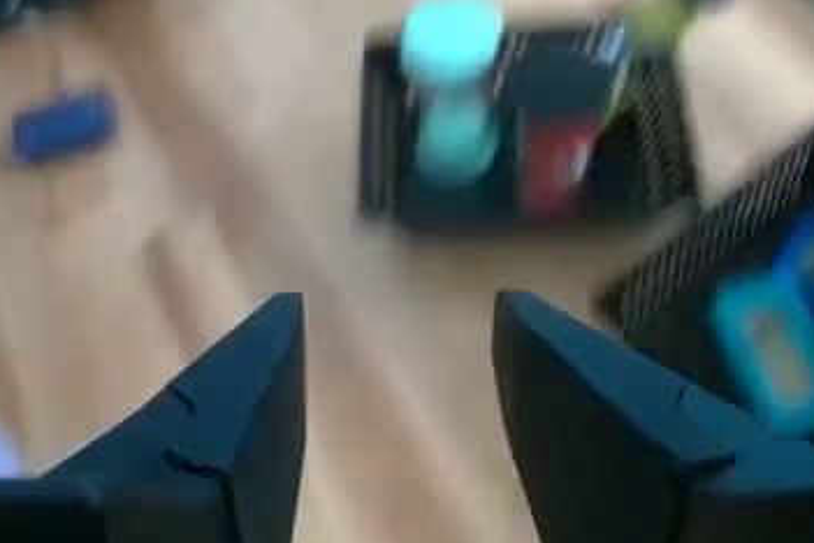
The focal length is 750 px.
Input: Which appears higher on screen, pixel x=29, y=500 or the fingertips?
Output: the fingertips
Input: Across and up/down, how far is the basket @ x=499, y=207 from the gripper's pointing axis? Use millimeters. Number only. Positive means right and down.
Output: (+68, +87)
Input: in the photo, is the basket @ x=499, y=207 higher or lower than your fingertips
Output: higher
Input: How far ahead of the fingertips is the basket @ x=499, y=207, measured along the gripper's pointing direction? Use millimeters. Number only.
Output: 256
